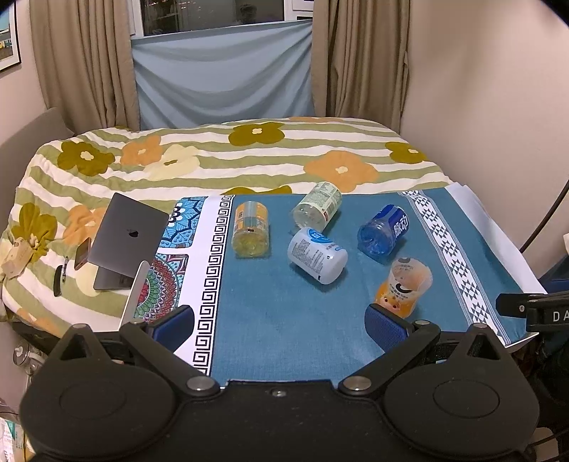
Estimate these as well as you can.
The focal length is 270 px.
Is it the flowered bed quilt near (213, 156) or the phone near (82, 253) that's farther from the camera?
The flowered bed quilt is further.

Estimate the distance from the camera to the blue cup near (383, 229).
Roughly 39.2 cm from the viewpoint.

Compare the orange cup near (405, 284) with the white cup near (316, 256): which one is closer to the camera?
It's the orange cup.

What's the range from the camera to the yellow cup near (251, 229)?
Around 40.4 cm.

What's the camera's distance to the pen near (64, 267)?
About 65.9 cm from the camera.

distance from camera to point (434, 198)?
Estimated at 55.8 cm.

